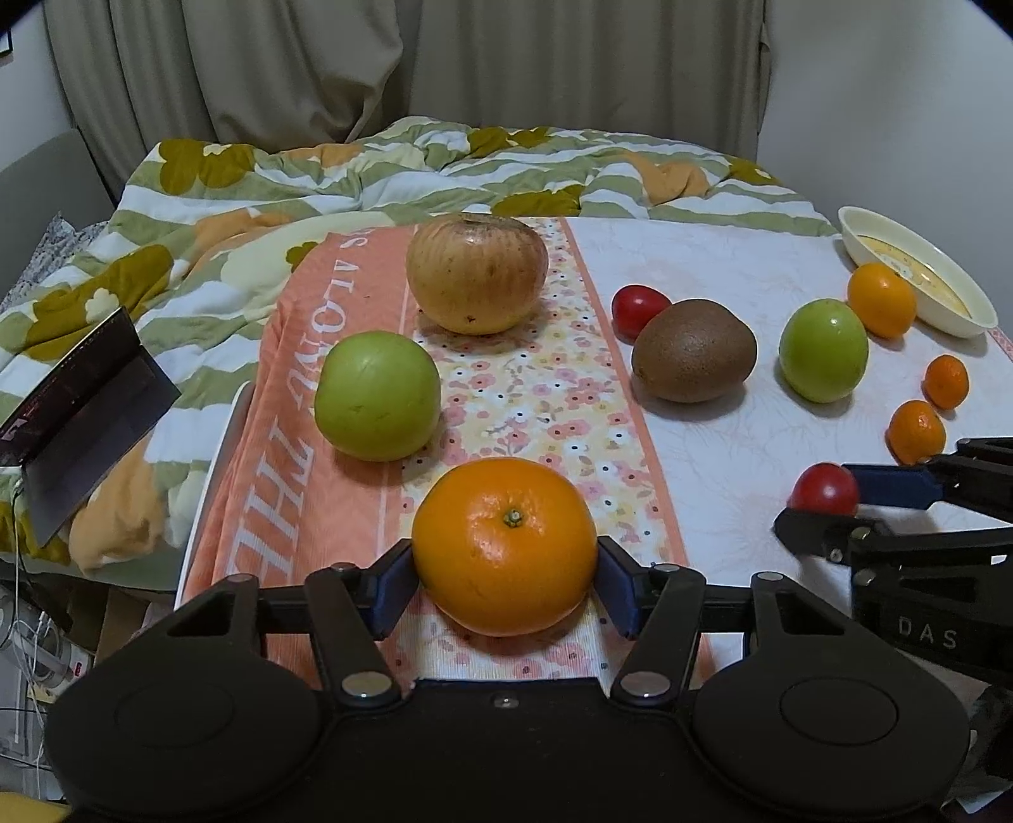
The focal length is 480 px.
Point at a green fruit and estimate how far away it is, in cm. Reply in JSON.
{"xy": [378, 394], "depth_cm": 16.8}
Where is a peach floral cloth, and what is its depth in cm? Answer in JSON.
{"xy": [532, 406], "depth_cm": 21.7}
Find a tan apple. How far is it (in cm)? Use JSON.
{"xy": [477, 273], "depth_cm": 20.6}
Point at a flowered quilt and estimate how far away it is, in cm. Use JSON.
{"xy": [380, 171], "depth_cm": 80.7}
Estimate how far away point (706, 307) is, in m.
0.205
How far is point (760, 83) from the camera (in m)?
0.974
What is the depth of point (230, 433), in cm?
15.9
